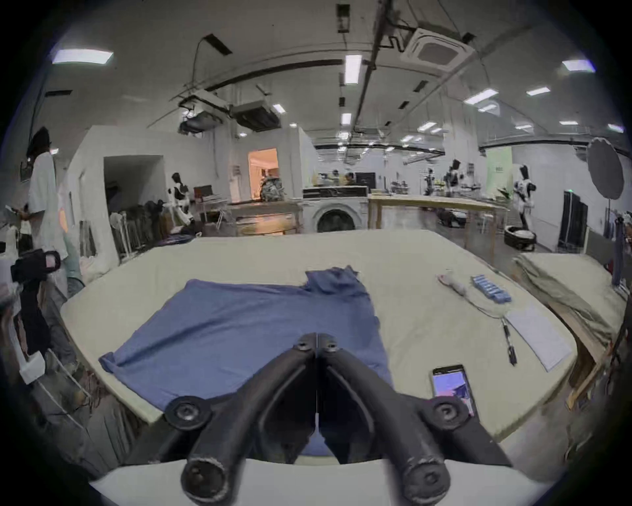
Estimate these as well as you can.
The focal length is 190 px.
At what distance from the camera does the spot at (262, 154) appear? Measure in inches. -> 247.1in
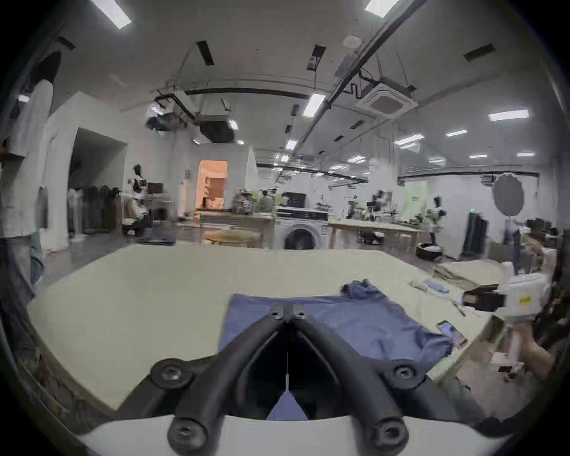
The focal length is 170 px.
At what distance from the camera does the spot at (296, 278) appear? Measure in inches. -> 32.0in
